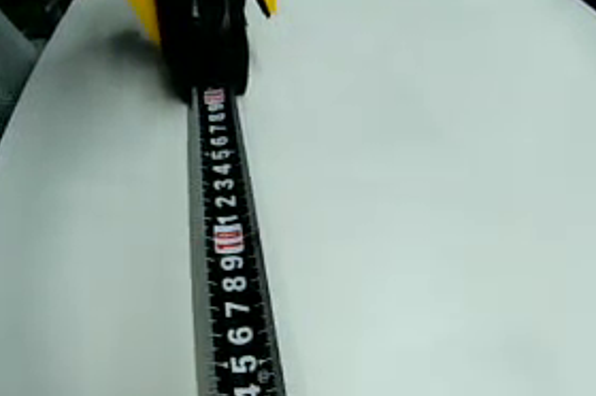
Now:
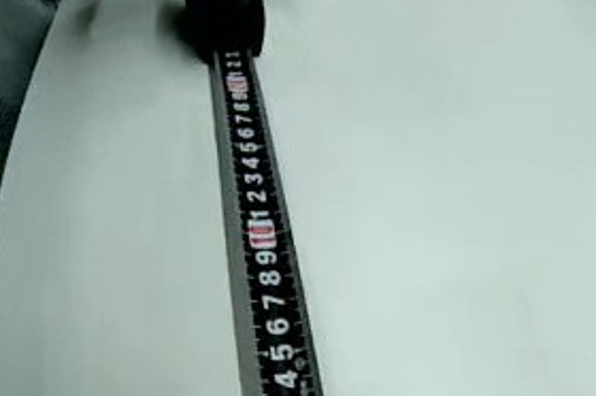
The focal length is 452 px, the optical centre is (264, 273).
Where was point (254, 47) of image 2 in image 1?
[238, 85]
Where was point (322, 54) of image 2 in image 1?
[307, 85]
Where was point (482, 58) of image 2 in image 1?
[476, 87]
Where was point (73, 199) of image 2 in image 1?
[40, 229]
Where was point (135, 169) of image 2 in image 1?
[104, 200]
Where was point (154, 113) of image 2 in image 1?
[129, 145]
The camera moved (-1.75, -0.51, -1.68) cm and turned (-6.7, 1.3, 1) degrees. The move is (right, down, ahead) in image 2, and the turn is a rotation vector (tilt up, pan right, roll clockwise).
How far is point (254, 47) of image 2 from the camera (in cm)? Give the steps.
Same point in image 1: (238, 85)
Lens distortion: too large to triangulate
Depth by eye ≈ 24.4 cm
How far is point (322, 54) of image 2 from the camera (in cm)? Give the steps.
Same point in image 1: (307, 85)
Lens distortion: too large to triangulate
Depth by eye ≈ 24.6 cm
